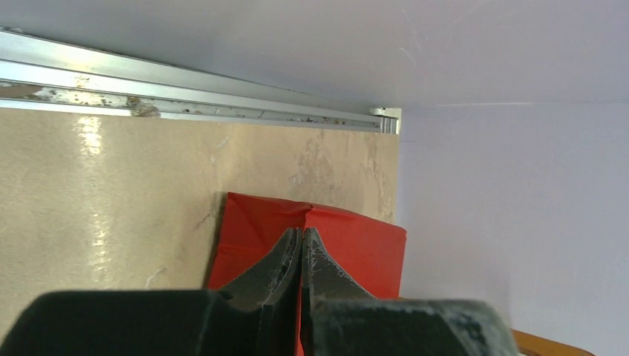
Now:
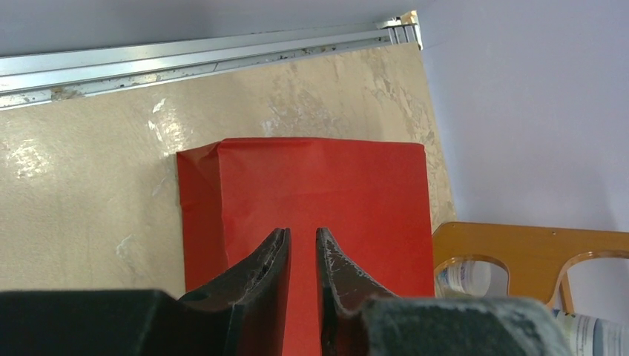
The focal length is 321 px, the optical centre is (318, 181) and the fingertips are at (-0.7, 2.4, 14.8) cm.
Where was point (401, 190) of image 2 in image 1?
[388, 268]
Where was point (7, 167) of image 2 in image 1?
[83, 174]
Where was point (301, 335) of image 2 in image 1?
out of view
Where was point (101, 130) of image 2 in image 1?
[172, 155]
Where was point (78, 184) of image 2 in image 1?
[137, 205]
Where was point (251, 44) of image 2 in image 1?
[289, 102]
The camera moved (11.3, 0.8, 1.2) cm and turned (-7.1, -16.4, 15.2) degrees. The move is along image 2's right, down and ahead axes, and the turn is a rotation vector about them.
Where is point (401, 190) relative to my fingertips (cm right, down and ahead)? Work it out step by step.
Same point in image 1: (388, 268)
Lens distortion: small
With the camera's turn undone = (388, 268) rotated by (7.1, 16.4, -15.2) degrees = (508, 198)
Parallax in x = 508 - 401 = 107 px
Pixels from centre = 508 - 318 = 190 px
Depth = (focal length × move right - pixels from centre × move ahead) / parallax = (321 × 11.3 - 190 × 1.2) / 107 = (3627.3 - 228) / 107 = 3399.3 / 107 = 31.8 cm
Right of the camera = (x - centre x) × depth / focal length = (401 - 318) × 31.8 / 321 = 8.2 cm
Down from the camera = (y - centre y) × depth / focal length = (190 - 181) × 31.8 / 321 = 0.9 cm
From the fingertips = (right, down, depth) - fingertips = (8.2, 0.9, 31.8) - (-0.7, 2.4, 14.8) = (8.9, -1.5, 17.0) cm
Between the fingers? no
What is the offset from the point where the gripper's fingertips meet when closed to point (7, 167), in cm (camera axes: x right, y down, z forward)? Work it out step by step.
Same point in image 1: (83, 174)
Lens distortion: small
With the camera's turn undone = (83, 174) rotated by (7.1, 16.4, -15.2) degrees = (202, 180)
Parallax in x = 202 - 7 = 195 px
Pixels from centre = 202 - 318 = -116 px
Depth = (focal length × move right - pixels from centre × move ahead) / parallax = (321 × 11.3 - (-116) × 1.2) / 195 = (3627.3 - (-139.2)) / 195 = 3766.5 / 195 = 19.3 cm
Right of the camera ≈ -19.0 cm
Down from the camera ≈ -0.9 cm
From the fingertips = (right, down, depth) - fingertips = (-19.0, -0.9, 19.3) - (-0.7, 2.4, 14.8) = (-18.3, -3.3, 4.5) cm
Between the fingers? no
